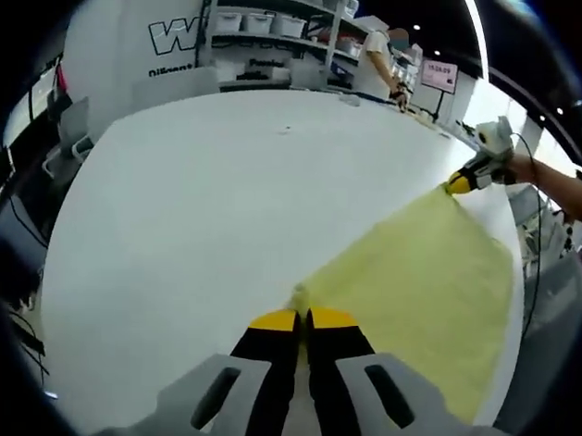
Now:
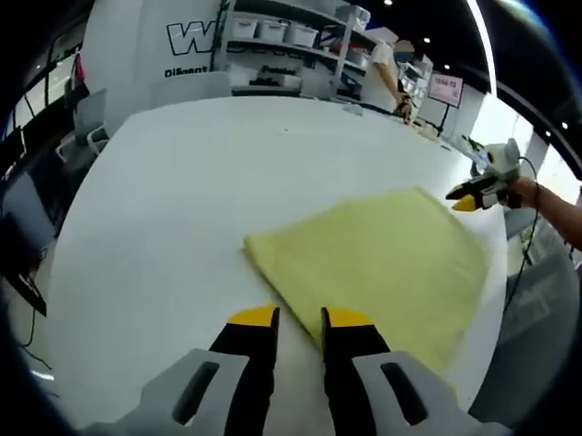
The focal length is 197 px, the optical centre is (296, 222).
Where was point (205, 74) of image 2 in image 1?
[191, 71]
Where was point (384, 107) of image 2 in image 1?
[378, 96]
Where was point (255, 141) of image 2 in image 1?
[252, 144]
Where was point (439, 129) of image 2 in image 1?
[435, 115]
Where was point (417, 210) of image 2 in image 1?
[440, 220]
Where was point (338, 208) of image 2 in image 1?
[364, 232]
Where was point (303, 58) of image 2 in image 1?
[291, 49]
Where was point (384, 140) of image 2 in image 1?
[388, 133]
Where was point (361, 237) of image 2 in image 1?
[395, 269]
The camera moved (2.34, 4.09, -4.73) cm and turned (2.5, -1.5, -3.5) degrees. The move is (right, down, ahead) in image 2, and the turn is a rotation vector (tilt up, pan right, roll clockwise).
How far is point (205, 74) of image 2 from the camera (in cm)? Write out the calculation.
Match in image 1: (191, 71)
Lens distortion: too large to triangulate
Depth by eye ≈ 71.3 cm
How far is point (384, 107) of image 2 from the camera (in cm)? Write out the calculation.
Match in image 1: (378, 96)
Lens distortion: too large to triangulate
Depth by eye ≈ 131.8 cm
